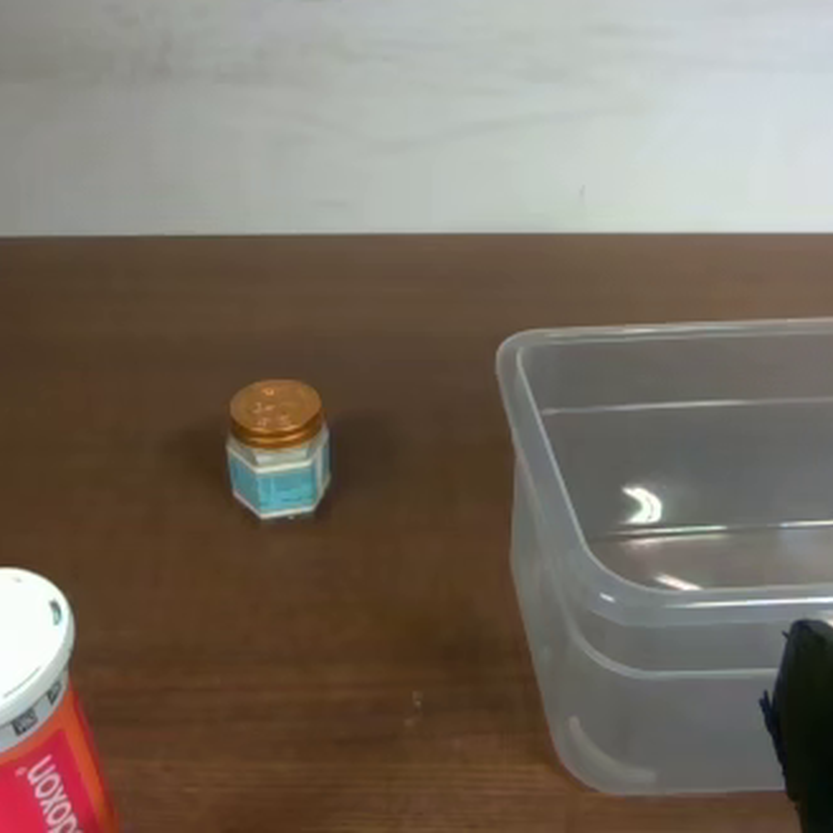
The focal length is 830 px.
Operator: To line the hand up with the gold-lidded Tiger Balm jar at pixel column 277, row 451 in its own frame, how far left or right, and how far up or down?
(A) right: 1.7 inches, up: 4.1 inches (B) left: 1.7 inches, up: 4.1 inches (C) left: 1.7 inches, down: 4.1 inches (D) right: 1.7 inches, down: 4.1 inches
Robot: C
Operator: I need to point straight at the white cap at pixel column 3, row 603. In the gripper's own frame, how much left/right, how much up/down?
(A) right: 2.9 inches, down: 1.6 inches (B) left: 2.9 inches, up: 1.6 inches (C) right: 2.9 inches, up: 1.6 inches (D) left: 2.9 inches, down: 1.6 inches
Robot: D
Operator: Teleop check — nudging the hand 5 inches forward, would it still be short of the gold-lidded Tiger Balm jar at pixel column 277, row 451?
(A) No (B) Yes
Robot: B
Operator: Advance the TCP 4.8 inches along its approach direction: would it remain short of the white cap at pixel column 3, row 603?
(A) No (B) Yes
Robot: A
